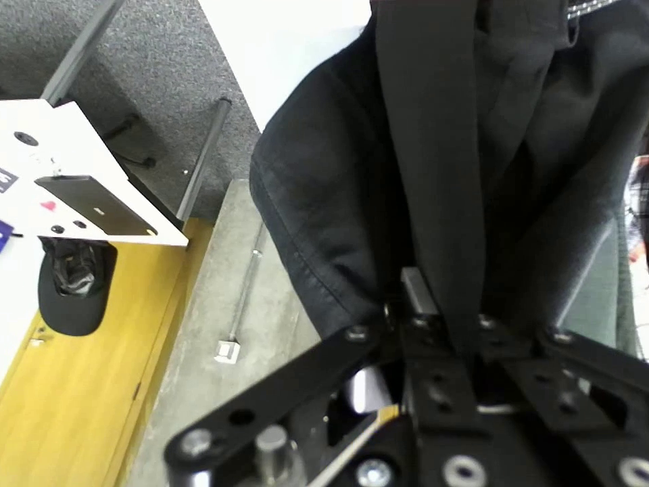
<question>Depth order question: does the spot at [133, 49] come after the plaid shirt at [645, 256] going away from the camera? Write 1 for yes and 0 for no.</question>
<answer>1</answer>
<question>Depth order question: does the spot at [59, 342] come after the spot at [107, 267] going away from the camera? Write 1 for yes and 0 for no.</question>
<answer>1</answer>
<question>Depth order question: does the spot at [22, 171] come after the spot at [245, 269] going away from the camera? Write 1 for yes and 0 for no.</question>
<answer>0</answer>
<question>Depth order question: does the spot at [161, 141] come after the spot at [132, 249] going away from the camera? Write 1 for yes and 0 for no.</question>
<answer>0</answer>
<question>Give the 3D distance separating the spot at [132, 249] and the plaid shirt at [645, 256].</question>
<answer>Roughly 10.4 ft.</answer>
